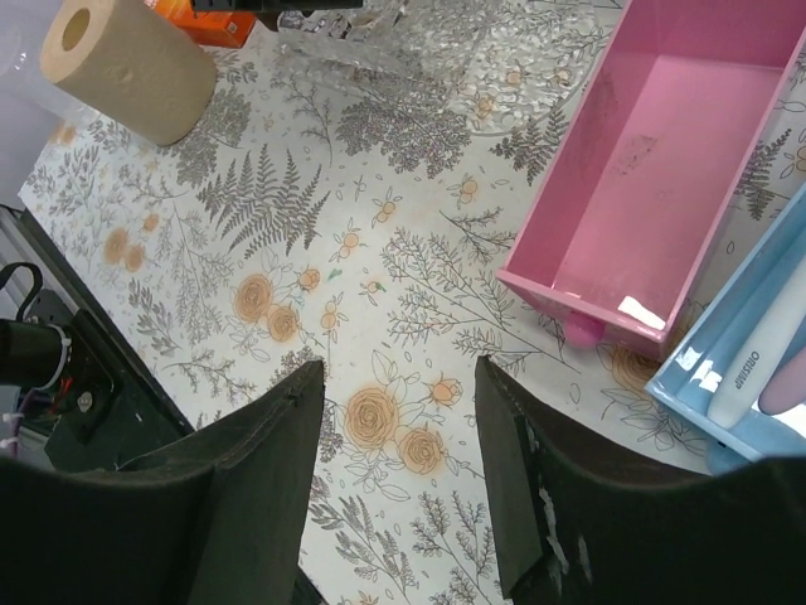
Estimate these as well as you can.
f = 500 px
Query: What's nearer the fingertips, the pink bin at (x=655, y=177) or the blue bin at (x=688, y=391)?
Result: The blue bin is closer.
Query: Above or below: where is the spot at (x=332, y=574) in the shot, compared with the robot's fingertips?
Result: In the shot, the spot at (x=332, y=574) is below the robot's fingertips.
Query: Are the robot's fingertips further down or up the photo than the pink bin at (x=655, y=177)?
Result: In the photo, the robot's fingertips appear further down.
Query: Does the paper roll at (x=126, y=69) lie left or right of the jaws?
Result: Left, no doubt.
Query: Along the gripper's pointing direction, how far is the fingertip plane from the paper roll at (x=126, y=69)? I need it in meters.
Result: 0.343 m more.
